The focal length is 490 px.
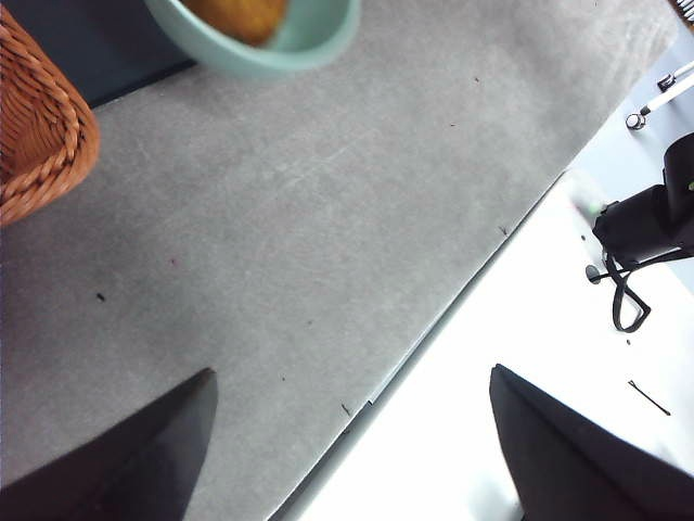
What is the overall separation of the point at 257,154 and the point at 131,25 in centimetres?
11.5

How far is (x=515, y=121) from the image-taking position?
1.621 feet

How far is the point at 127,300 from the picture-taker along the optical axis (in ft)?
0.904

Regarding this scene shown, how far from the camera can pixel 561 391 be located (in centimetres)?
40.5

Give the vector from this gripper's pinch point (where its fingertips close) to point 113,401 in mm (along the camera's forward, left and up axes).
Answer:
(134, 127, -43)

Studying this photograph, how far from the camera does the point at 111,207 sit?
287mm

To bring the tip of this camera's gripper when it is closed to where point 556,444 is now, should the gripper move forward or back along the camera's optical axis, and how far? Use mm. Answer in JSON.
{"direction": "back", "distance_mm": 36}

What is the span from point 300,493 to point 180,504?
0.202 metres

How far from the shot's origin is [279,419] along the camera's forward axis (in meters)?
0.293

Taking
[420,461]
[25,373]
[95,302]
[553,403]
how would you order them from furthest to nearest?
1. [420,461]
2. [95,302]
3. [25,373]
4. [553,403]

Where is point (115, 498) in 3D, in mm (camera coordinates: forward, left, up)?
(79, 39, -38)

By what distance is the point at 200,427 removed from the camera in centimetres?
11.0

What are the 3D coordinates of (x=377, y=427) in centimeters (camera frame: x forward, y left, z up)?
(32.1, -1.5, -10.8)

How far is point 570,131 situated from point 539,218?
5.40 inches

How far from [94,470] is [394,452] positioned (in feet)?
0.879

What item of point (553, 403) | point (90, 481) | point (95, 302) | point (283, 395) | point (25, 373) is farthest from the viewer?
point (283, 395)

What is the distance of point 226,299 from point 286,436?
0.090 m

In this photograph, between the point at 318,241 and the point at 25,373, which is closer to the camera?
the point at 25,373

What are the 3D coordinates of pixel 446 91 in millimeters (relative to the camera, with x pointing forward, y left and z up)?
(459, -84, 158)

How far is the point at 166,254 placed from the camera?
0.293 metres

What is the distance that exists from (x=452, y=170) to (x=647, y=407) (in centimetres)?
27.8

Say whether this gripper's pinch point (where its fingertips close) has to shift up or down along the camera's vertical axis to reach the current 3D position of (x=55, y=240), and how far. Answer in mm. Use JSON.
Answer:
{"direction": "up", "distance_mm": 41}

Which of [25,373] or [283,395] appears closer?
[25,373]

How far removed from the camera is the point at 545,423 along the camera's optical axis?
0.298ft

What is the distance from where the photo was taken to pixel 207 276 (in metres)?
0.301

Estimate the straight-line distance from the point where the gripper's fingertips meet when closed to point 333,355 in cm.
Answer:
20.3
